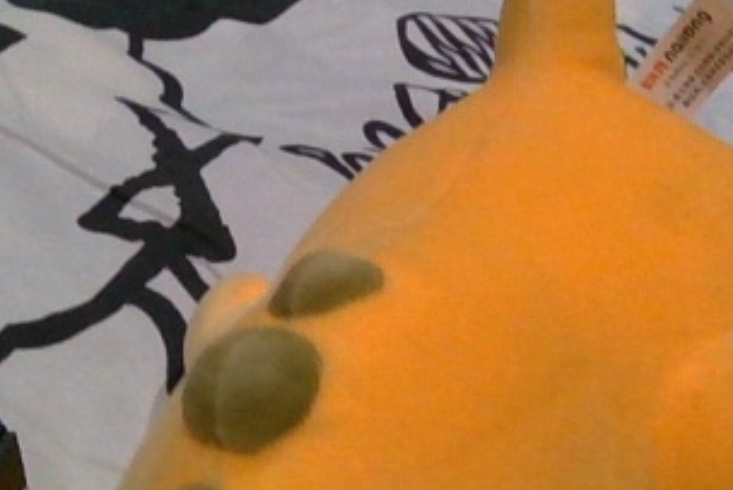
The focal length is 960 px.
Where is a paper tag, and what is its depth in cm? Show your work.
Location: (705, 42)
Edge pixels: (674, 25), (730, 71)
Size in pixels = √((730 − 674)² + (71 − 25)²) = 72 px
True size ≈ 2.0 cm
Distance = focal length × true size / size in pixels = 960 × 2.0 / 72 = 26.7 cm
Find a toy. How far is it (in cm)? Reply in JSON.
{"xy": [536, 358], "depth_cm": 16.3}
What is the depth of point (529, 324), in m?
0.168
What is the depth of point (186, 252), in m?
0.336
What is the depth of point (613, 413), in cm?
17.0
